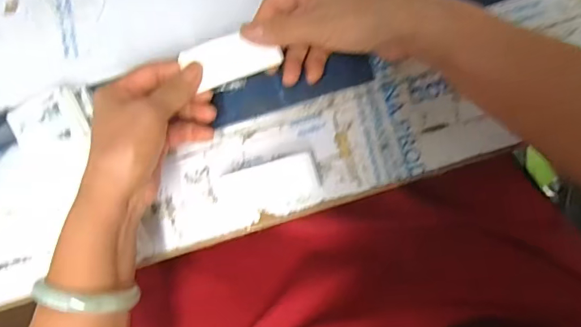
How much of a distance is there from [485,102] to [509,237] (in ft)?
0.53

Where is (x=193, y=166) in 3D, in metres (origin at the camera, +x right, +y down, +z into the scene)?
(-0.086, 0.002, 0.383)

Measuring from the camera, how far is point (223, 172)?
0.38 meters

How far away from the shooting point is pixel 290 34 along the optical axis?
0.32m

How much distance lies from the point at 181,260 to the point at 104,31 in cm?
23.3

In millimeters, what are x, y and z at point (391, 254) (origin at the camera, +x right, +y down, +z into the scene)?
(104, 94, 457)

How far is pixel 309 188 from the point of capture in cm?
37.7

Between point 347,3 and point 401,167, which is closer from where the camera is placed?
point 347,3

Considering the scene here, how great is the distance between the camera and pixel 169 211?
14.95 inches

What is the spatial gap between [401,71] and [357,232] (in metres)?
0.18

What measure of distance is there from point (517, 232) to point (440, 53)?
20.5 centimetres

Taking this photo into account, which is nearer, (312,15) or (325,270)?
(312,15)

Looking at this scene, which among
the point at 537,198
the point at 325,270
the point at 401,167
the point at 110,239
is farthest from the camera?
the point at 325,270

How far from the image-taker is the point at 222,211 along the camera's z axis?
1.238 feet

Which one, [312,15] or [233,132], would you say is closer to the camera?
[312,15]

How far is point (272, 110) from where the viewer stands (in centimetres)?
38.7

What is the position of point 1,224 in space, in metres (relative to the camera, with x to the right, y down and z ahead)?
(-0.260, 0.055, 0.379)

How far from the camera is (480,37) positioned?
28.9 cm

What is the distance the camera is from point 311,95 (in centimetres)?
38.4

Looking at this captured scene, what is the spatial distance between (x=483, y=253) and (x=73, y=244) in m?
0.35

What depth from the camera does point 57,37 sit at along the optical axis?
39.8 cm

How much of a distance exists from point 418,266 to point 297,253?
0.12 metres

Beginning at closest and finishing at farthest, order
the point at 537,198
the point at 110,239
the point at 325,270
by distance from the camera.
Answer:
the point at 110,239 < the point at 537,198 < the point at 325,270
